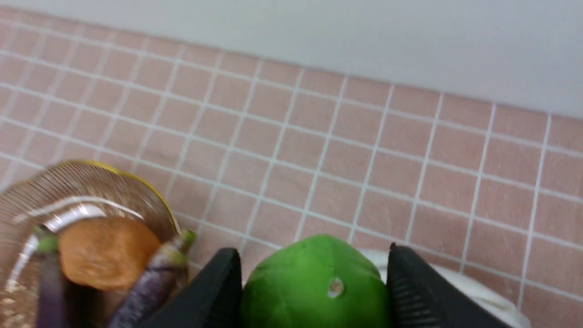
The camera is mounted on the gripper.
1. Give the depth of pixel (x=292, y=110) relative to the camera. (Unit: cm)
42.0 centimetres
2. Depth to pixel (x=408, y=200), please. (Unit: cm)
38.2 centimetres
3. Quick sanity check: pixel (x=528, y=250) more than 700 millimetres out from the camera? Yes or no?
no
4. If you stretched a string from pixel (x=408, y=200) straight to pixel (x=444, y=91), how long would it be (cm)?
11.3 centimetres
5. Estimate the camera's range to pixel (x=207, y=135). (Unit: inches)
16.7 inches
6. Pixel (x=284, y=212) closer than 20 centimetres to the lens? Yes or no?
no
